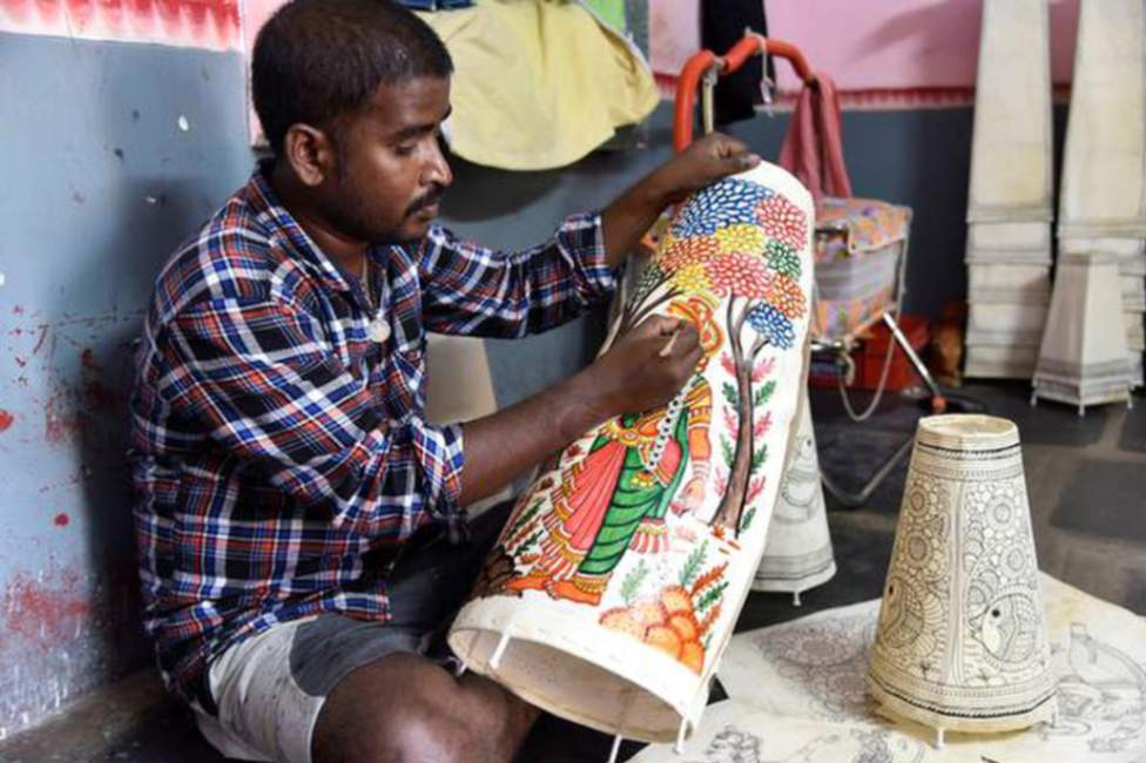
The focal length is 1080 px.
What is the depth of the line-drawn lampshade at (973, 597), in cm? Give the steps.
Edges: (938, 414), (973, 734)
Physical size ≈ 37.9 cm
Size in the image = sqrt((973 - 938)^2 + (734 - 414)^2) = 322 px
Distance = focal length * physical size / size in the image = 1080 * 37.9 / 322 = 127.1 cm
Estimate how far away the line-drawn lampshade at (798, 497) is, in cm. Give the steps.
Edges: (808, 389), (754, 591)
Physical size ≈ 34.2 cm
Size in the image = sqrt((808 - 754)^2 + (591 - 389)^2) = 209 px
Distance = focal length * physical size / size in the image = 1080 * 34.2 / 209 = 176.7 cm
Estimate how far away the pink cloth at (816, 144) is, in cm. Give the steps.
Edges: (816, 73), (835, 198)
Physical size ≈ 30.5 cm
Size in the image = sqrt((835 - 816)^2 + (198 - 73)^2) = 126 px
Distance = focal length * physical size / size in the image = 1080 * 30.5 / 126 = 261.4 cm
